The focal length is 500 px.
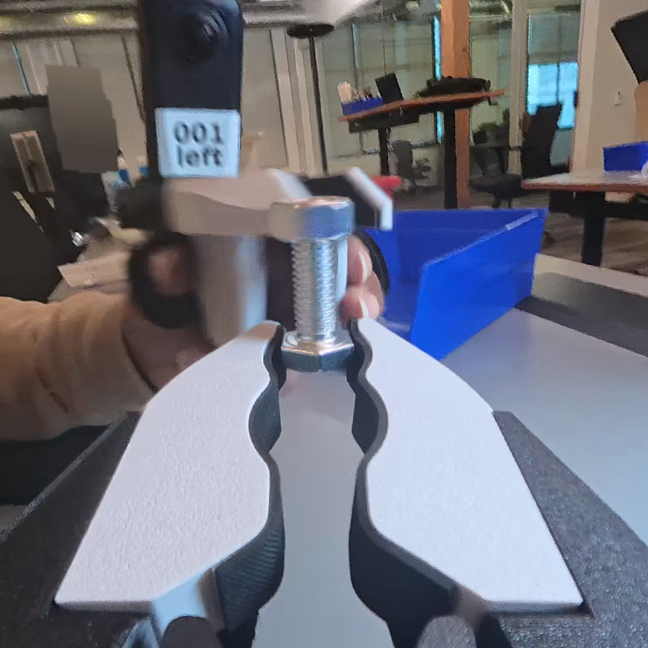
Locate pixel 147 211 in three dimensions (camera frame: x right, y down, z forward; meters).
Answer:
(-0.059, -0.037, 0.171)

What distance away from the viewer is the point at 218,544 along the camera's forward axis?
6.8cm

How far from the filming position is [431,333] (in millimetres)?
435

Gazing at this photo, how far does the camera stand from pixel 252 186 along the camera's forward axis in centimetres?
13.6

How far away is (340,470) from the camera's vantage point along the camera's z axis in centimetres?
32.0

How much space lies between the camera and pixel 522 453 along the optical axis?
84mm

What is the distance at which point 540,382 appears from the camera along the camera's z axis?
0.406 metres

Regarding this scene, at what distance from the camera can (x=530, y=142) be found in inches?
160.88

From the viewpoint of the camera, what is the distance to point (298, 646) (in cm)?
20.4

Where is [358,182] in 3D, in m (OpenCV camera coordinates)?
(0.010, -0.040, 0.147)

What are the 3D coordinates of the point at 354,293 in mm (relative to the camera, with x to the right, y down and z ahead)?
(11, -9, 174)

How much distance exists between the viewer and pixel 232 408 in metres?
0.095
